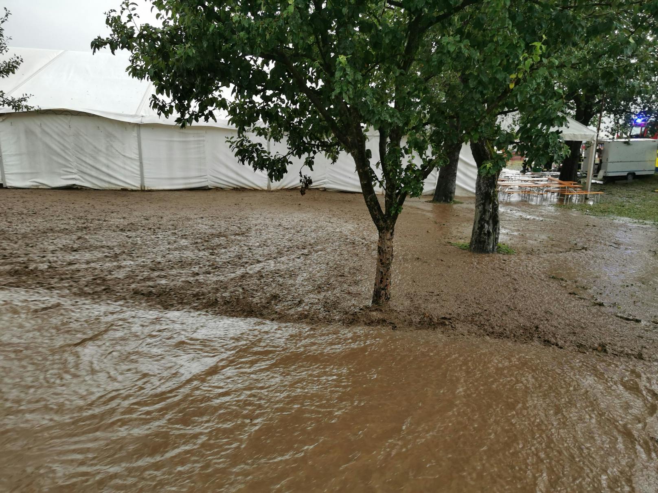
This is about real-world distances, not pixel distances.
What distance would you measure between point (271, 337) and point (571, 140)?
579 inches

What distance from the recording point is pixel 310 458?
2.83m

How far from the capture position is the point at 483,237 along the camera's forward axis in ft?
27.8

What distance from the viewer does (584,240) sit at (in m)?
10.1

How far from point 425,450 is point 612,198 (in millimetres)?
19124

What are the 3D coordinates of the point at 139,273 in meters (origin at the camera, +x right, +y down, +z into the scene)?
(-2.71, 0.39, 6.46)

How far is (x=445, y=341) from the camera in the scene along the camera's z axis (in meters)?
4.63

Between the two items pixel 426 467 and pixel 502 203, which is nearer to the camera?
pixel 426 467

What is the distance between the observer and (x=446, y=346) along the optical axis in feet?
14.8

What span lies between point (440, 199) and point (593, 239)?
19.0ft

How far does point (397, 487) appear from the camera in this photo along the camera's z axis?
2627 mm

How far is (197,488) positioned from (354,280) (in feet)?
13.9

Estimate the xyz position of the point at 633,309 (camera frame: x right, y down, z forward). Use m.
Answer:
(3.98, 0.82, 5.90)

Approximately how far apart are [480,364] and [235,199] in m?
11.3

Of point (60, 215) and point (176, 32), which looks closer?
point (176, 32)

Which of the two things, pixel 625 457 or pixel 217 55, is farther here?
pixel 217 55

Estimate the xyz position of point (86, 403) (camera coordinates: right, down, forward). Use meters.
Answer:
(-1.77, 1.14, 3.28)

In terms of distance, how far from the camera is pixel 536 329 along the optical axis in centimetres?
511

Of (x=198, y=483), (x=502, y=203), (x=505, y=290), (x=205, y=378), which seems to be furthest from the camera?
(x=502, y=203)

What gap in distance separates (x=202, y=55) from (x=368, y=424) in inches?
127

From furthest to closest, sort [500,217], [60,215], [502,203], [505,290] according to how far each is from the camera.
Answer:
[502,203] → [500,217] → [60,215] → [505,290]

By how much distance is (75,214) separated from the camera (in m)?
10.5

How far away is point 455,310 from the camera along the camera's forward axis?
5.54 m
